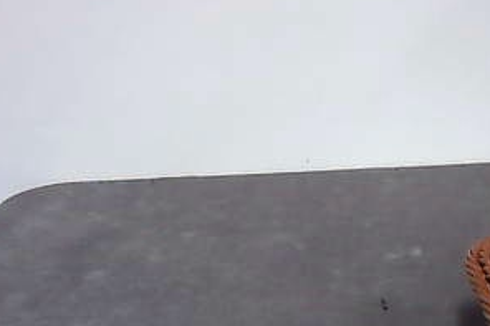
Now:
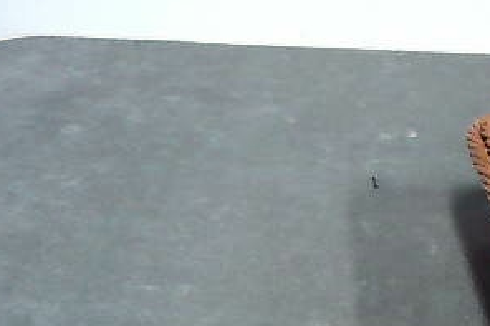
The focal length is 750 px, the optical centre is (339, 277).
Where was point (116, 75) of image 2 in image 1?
[135, 215]
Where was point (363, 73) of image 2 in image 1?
[366, 193]
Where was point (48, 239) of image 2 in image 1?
out of view
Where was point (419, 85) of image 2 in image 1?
[420, 200]
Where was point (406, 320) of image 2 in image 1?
out of view
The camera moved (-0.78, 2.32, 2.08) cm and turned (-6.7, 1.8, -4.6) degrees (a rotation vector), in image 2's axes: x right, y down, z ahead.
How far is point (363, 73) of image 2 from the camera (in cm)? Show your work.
Same point in image 1: (366, 193)
Lens distortion: small
Without the rotation = (366, 193) rotated by (6.7, -1.8, 4.6) degrees = (353, 104)
Disparity in y = 104 − 73 = 31 px
Pixels from centre = 104 − 277 = -173 px
Depth = (focal length × move down − pixels from centre × move ahead) / disparity = (750 × 2.32 − (-173) × 2.08) / 31 = (1740 − (-359.84)) / 31 = 2099.84 / 31 = 67.7 cm
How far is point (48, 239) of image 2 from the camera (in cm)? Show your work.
Same point in image 1: out of view, so can't triangulate
Depth ≈ 42.9 cm
